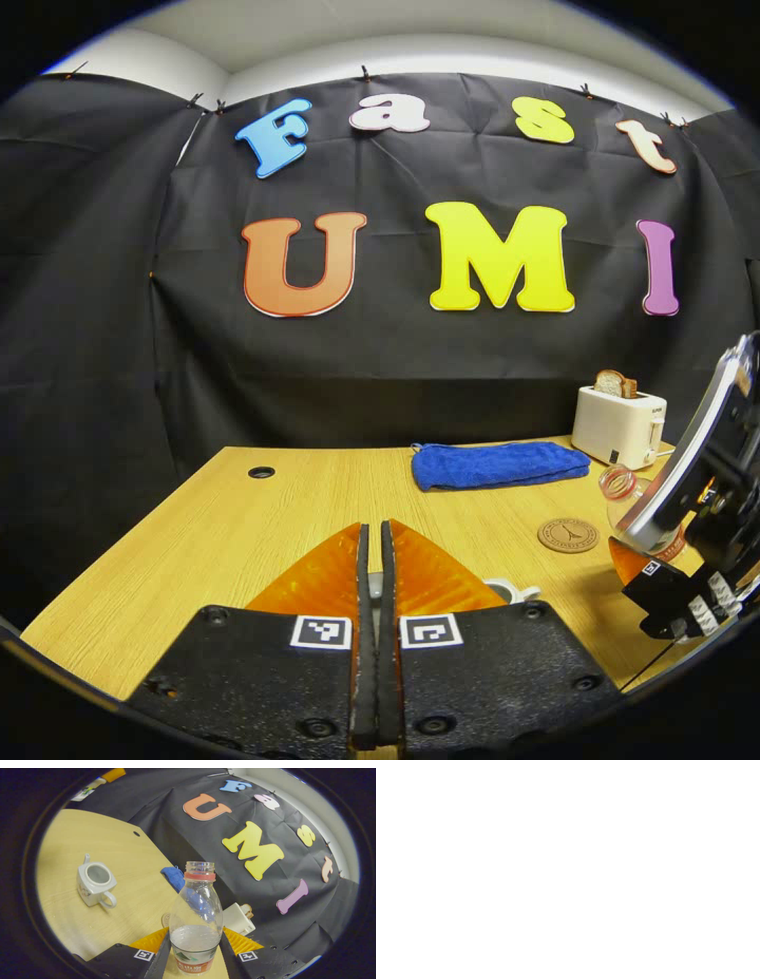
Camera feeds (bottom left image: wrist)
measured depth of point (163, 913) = 297 millimeters.
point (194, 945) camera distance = 89 millimeters.
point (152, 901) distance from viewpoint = 312 millimeters.
